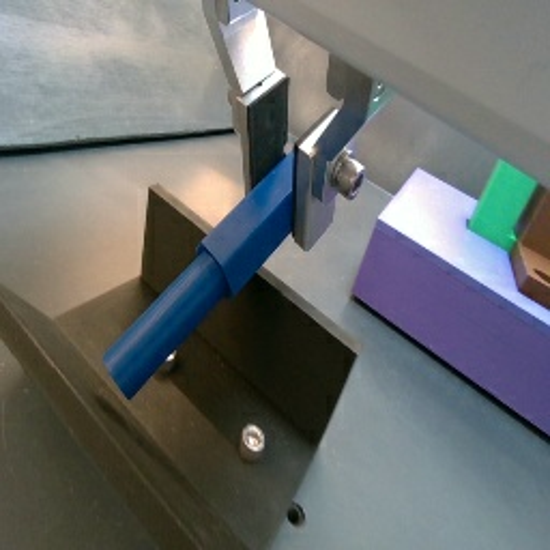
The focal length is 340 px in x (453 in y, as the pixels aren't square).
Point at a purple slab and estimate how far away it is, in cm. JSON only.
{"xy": [422, 269], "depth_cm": 23.1}
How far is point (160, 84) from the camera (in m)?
0.372
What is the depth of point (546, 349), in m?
0.206
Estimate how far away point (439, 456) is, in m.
0.180
